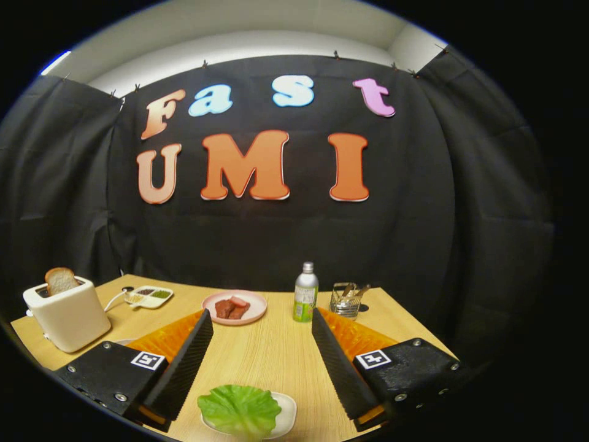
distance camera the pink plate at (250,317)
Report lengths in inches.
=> About 18.6 in from the camera.
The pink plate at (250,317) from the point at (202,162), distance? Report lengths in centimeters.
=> approx 72.3 cm
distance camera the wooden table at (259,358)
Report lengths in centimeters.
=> Its depth is about 31.3 cm.
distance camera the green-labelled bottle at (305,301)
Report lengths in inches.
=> Looks like 18.1 in.
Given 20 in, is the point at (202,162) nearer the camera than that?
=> Nope
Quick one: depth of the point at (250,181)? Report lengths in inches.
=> Depth: 30.1 in.
